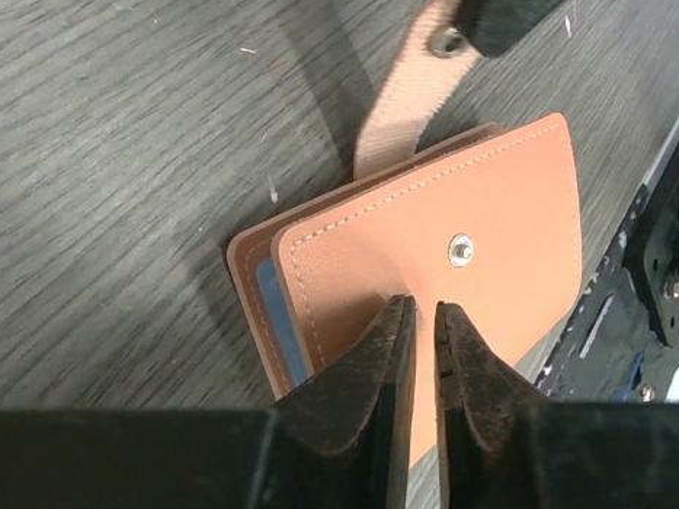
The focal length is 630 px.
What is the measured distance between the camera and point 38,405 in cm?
12.1

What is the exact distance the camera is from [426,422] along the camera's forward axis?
16.0 cm

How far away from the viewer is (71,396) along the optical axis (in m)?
0.124

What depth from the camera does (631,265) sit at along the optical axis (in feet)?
0.926

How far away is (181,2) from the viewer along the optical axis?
13.4 cm

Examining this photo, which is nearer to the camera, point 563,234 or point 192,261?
point 192,261

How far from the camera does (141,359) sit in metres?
0.133

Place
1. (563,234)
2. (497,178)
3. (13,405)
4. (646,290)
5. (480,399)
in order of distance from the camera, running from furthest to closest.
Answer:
(646,290) > (563,234) > (497,178) > (13,405) > (480,399)

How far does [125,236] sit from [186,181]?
0.017 metres

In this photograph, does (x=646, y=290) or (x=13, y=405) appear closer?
(x=13, y=405)

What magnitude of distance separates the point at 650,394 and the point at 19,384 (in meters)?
0.274

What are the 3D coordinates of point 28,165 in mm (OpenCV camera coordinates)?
(-53, -16, 117)

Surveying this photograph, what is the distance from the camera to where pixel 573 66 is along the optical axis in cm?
24.5

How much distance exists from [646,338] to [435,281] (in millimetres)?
194

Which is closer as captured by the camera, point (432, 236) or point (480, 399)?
point (480, 399)

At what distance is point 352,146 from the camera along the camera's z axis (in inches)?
6.56

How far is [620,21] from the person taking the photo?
0.272 m

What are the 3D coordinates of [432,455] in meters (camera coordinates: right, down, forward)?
(0.029, 0.063, 0.194)

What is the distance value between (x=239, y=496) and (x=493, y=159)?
0.141 metres

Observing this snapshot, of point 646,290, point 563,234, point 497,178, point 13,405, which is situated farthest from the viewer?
point 646,290

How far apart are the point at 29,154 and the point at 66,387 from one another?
0.139ft

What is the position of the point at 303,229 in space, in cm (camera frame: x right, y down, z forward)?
(-0.7, -0.5, 13.1)

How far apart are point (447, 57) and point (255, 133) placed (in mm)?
47
